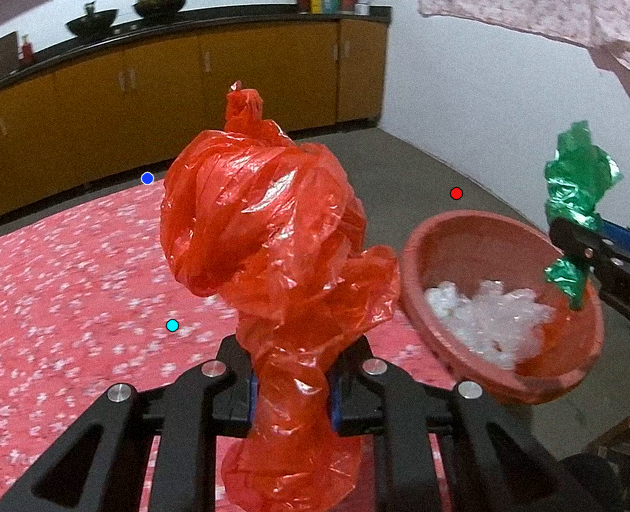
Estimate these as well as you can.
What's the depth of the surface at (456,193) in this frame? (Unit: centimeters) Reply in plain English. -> Its depth is about 140.2 cm.
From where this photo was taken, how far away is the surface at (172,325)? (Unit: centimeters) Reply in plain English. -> Close to 25.1 cm.
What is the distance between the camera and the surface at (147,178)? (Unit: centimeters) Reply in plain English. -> About 142.7 cm from the camera.
